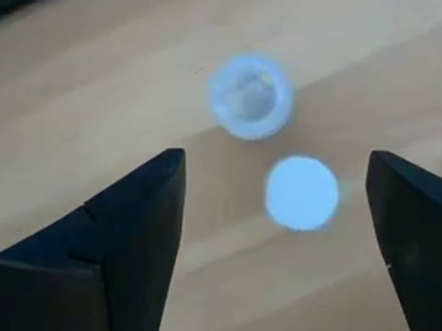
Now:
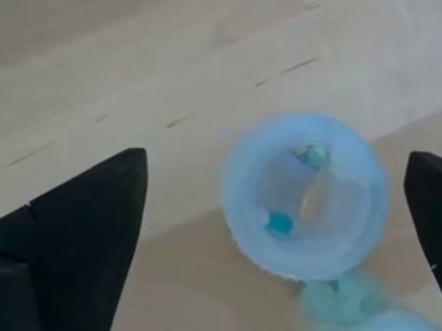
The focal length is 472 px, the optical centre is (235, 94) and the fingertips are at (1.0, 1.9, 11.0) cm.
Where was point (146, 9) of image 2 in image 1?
[170, 1]
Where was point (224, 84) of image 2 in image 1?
[222, 47]
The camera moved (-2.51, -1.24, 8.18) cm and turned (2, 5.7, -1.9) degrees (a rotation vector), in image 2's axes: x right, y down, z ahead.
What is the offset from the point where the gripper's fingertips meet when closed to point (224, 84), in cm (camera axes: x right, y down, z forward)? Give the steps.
In image 1: (222, 47)
Lens distortion: small
Corrected for the turn = (222, 47) rotated by (-2, -5.7, 1.9) degrees = (176, 62)
Parallax in x = 176 − 224 = -48 px
Pixels from centre = 176 − 235 = -59 px
Depth = (focal length × move right − pixels from centre × move ahead) / parallax = (472 × (-2.51) − (-59) × 8.18) / (-48) = (-1184.72 − (-482.62)) / (-48) = -702.1 / (-48) = 14.6 cm
Right of the camera = (x − centre x) × depth / focal length = (224 − 235) × 14.6 / 472 = -0.3 cm
Down from the camera = (y − centre y) × depth / focal length = (84 − 94) × 14.6 / 472 = -0.3 cm
From the fingertips = (right, down, depth) − fingertips = (-0.3, -0.3, 14.6) − (1.0, 1.9, 11.0) = (-1.3, -2.2, 3.6) cm
If I closed now, would that point be between the fingertips? no
